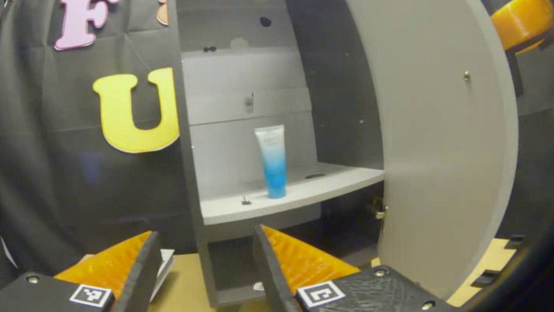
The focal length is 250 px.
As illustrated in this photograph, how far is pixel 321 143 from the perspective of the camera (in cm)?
69.3

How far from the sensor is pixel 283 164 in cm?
43.8

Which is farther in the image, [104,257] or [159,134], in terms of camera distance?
[159,134]

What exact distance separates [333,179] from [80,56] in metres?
1.080

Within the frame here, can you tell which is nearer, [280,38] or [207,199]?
[207,199]

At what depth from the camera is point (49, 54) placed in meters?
0.636

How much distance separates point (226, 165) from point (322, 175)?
233mm

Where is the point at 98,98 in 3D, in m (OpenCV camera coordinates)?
(-0.692, -0.235, 0.754)

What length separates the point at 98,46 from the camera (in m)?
0.738

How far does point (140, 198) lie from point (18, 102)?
73.2 centimetres

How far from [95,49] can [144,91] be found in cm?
33.2

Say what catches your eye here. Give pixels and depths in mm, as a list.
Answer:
- open door (407,84): 389 mm
- tube (271,159): 428 mm
- cabinet shelf (290,192): 478 mm

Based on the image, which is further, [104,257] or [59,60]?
[59,60]

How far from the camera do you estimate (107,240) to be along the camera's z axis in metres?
0.795

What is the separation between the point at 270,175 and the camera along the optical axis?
435mm

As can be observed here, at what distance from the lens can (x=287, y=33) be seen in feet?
2.112

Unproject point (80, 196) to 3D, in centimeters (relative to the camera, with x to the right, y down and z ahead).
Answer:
(-74.3, 22.9, 74.1)

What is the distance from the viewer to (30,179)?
0.633 metres
